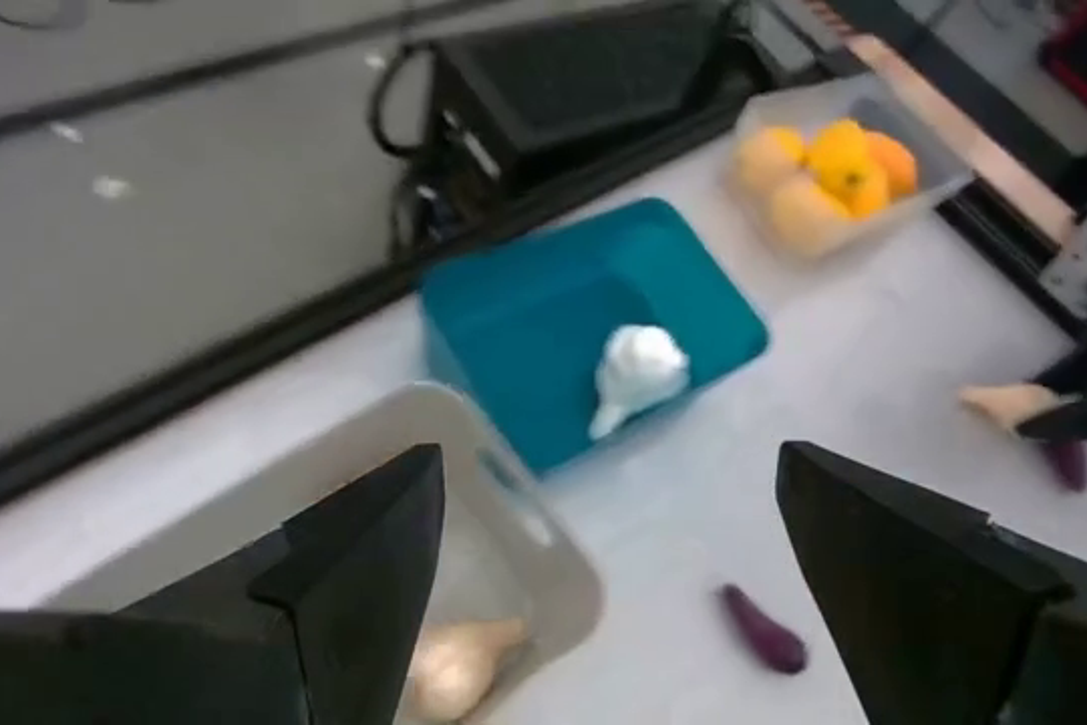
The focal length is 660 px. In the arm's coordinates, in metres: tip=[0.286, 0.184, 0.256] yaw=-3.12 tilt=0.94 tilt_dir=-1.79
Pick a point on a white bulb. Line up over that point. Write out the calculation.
White bulb: pixel (639, 373)
Where the gripper would land: (416, 670)
Error right in the picture ≈ 0.106 m
Error up in the picture ≈ 0.154 m
Picture right, in the arm's axes = (cos(yaw), sin(yaw)) = (cos(-3.12), sin(-3.12)) = (-1.000, -0.022)
Picture up, in the arm's axes = (-sin(yaw), cos(yaw)) = (0.022, -1.000)
Move = error right * picture right + error up * picture up = 0.106 * (-1.000, -0.022) + 0.154 * (0.022, -1.000) = (-0.103, -0.156) m
Goal = tip + move = (0.286, 0.184) + (-0.103, -0.156) = (0.183, 0.028) m
Distance to move = sqrt((-0.103)^2 + (-0.156)^2) = 0.187 m
Lined up before the move (within 0.02 m)? 0.187 >= 0.02, so no
